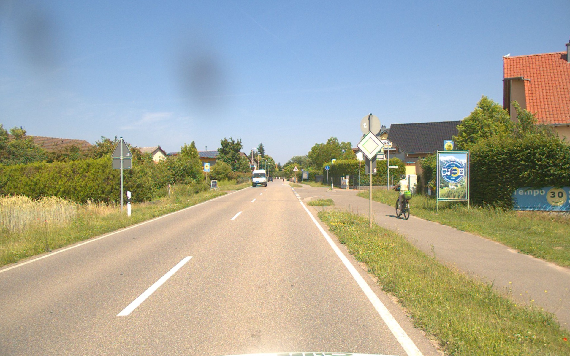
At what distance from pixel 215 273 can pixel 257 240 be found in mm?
4028

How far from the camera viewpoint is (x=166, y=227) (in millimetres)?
15383

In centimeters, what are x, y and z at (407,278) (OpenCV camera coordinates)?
(169, 141, 688)

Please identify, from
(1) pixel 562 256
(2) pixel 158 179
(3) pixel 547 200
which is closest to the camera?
(1) pixel 562 256

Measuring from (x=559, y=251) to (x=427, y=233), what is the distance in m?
4.15

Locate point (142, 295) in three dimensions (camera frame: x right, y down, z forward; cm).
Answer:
(-192, 149, 623)

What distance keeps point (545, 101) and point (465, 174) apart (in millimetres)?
12361

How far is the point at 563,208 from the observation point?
2049cm

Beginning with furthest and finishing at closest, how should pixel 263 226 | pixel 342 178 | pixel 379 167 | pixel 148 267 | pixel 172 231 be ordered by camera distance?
pixel 342 178, pixel 379 167, pixel 263 226, pixel 172 231, pixel 148 267

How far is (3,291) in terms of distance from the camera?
6.78 metres

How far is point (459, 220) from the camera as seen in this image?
18.7 m

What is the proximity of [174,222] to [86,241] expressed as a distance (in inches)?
190

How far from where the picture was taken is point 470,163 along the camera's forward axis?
945 inches

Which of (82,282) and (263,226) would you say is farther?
(263,226)

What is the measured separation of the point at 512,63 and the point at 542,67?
210 centimetres

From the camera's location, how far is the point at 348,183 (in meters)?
59.2

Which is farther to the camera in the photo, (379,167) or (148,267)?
(379,167)

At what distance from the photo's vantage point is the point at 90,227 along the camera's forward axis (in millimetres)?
14150

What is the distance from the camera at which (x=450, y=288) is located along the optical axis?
22.2 feet

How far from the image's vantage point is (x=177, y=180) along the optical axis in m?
36.7

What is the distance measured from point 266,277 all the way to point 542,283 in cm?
510

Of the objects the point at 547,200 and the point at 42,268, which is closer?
the point at 42,268

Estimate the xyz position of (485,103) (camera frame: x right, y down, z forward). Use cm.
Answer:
(1100, -385, 2691)
